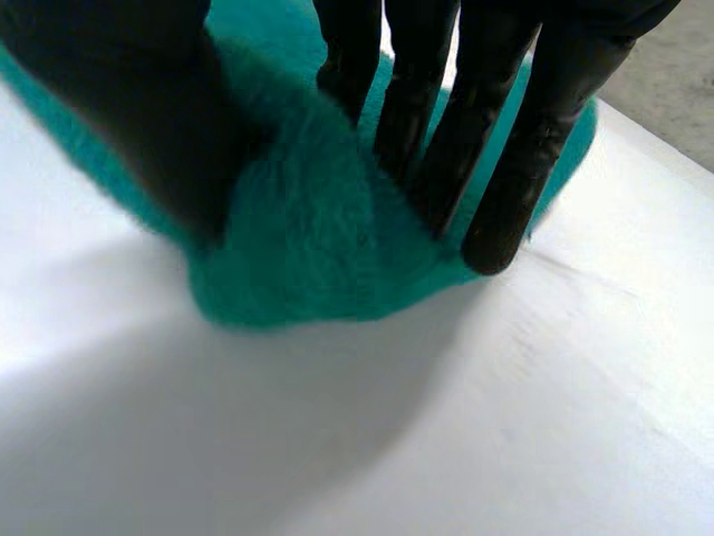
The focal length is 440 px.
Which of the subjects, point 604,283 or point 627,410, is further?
point 604,283

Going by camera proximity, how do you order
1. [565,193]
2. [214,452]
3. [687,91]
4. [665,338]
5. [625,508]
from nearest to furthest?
[214,452] → [625,508] → [665,338] → [565,193] → [687,91]

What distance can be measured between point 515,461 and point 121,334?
4.13 inches

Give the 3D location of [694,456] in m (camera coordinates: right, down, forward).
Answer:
(0.114, 0.064, 0.146)

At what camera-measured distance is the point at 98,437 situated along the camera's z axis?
0.276 feet

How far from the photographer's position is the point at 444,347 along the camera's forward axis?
136 millimetres

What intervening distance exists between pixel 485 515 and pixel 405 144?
104mm

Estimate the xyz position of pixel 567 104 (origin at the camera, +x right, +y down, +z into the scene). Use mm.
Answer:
(52, -39, 107)

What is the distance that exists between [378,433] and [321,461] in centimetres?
1.7

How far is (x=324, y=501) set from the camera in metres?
0.092

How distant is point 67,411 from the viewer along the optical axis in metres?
0.085

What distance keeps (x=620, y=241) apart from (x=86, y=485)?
0.267m

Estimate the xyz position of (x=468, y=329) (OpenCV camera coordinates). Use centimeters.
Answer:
(3.8, 2.2, 14.6)

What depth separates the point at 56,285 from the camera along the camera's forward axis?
101 mm

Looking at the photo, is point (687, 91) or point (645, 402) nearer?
point (645, 402)

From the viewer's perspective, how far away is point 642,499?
0.409ft

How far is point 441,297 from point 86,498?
0.111m

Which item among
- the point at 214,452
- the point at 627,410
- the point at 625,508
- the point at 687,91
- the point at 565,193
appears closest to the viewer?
the point at 214,452

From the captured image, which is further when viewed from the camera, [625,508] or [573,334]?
[573,334]

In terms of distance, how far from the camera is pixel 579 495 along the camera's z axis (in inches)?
4.62

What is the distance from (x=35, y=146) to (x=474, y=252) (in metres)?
0.129

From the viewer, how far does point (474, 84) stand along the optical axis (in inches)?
4.74

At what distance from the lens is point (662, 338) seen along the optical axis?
0.191 metres
